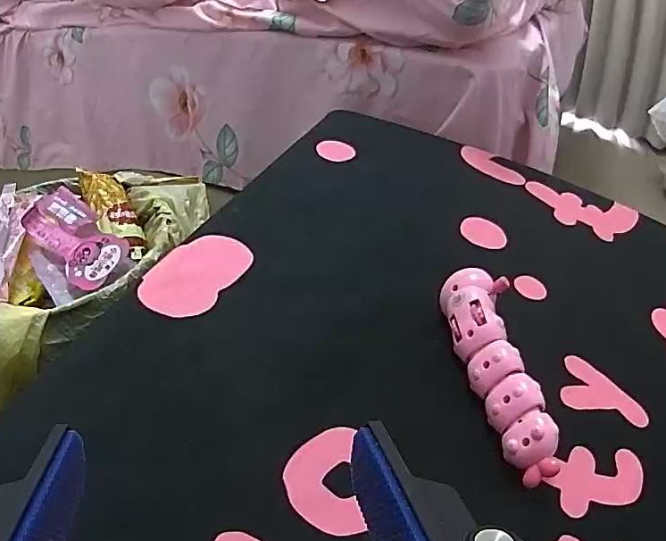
<question>is the spot at pixel (207, 442) further away than 40 cm from cam
Write 1 for yes and 0 for no.</question>
<answer>0</answer>
<question>How distant is the spot at pixel (75, 125) from the spot at pixel (619, 511)? Roughly is fine.</question>
<answer>about 106 cm</answer>
<question>Measure the straight-line distance from the spot at pixel (207, 442) to the spot at pixel (630, 260). Roughly is fine.</question>
<answer>about 41 cm</answer>
<question>Given 87 cm, is the spot at pixel (630, 260) nearer the camera than that? Write 1 for yes and 0 for no.</question>
<answer>1</answer>
<question>How far does the spot at pixel (75, 125) lie from the point of view of this shot? Roughly is fine.</question>
<answer>about 97 cm</answer>
<question>Depth estimate for the spot at pixel (80, 389), please. Roughly is fine.</question>
<answer>about 27 cm</answer>
<question>Measure the straight-line distance from the spot at pixel (223, 422) to the spot at pixel (80, 389). Roughly is fine.</question>
<answer>about 8 cm</answer>
